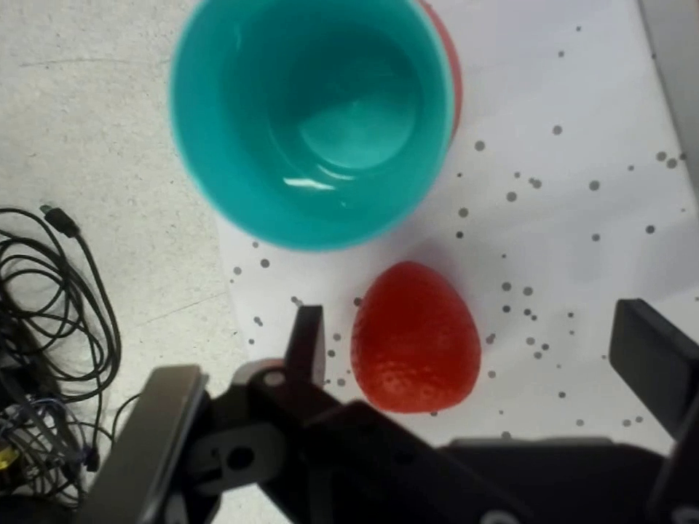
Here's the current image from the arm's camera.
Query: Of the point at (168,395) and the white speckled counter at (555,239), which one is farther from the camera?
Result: The farther one is the white speckled counter at (555,239).
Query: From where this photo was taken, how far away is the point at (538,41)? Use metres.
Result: Somewhere near 0.156 metres.
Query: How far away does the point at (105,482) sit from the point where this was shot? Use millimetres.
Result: Maybe 85 millimetres.
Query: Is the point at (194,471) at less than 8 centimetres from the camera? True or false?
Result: false
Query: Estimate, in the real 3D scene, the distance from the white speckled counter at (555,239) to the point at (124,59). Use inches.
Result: Somewhere around 28.7 inches.
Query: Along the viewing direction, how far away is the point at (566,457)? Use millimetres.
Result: 89 millimetres from the camera.
